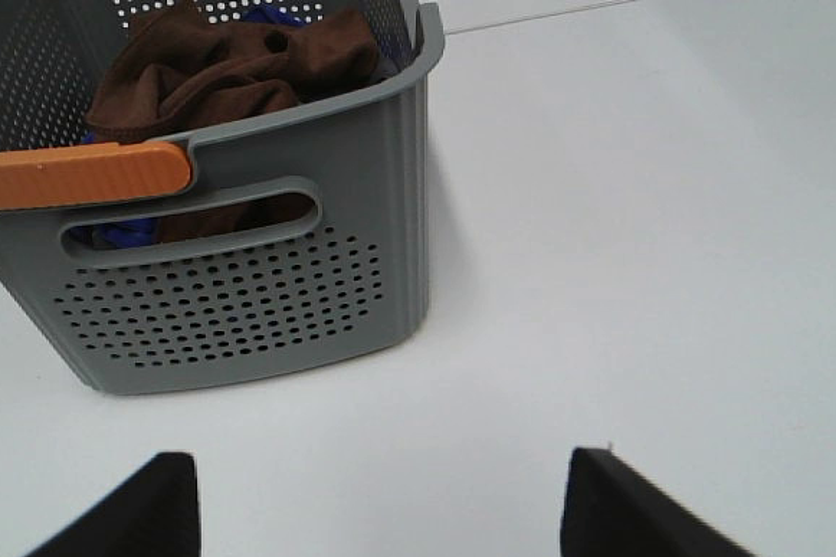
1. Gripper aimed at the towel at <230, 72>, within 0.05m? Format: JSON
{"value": false}
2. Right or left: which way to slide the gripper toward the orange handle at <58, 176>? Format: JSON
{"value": "left"}
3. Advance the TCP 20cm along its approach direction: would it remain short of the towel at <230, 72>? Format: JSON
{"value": true}
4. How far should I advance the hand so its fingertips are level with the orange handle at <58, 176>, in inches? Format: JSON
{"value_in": 7.6}
